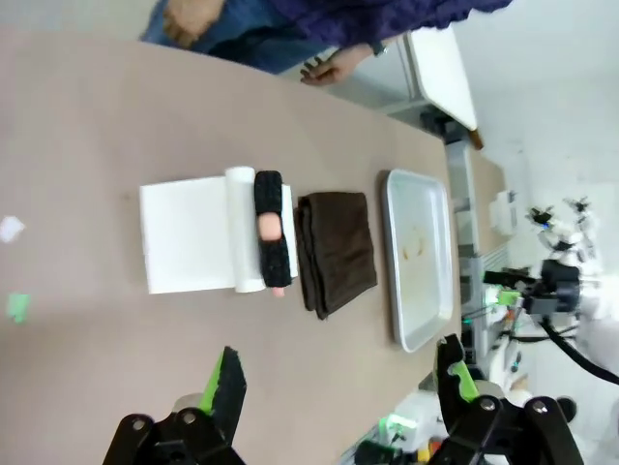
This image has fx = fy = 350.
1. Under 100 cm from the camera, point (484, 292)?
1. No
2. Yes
1
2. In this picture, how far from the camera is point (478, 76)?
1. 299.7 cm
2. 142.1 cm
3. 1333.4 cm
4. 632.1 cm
1
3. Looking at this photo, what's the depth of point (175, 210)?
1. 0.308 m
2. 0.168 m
1
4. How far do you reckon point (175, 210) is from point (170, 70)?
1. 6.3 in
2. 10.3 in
1
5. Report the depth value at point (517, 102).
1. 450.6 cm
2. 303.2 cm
2
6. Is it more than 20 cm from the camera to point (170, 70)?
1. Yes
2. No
1
